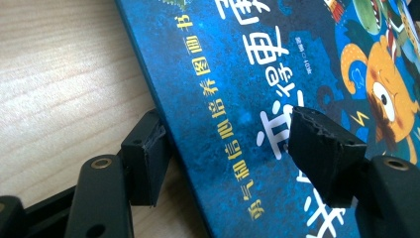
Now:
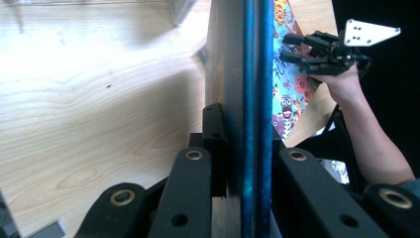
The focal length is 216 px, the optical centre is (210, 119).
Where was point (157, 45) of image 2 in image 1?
out of view
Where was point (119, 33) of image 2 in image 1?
out of view
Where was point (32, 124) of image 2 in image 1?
out of view
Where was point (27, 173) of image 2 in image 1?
out of view
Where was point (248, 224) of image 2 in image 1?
moved
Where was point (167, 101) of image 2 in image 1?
out of view
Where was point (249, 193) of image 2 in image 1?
moved
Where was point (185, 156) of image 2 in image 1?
on the gripper
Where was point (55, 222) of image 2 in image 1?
out of view
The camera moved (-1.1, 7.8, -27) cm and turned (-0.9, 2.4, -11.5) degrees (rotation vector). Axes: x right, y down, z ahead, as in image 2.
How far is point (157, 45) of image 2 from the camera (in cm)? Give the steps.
In image 1: out of view, so can't triangulate
Depth by eye ≈ 33.5 cm
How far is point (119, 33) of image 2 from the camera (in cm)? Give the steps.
In image 1: out of view, so can't triangulate
Depth by eye ≈ 30.5 cm
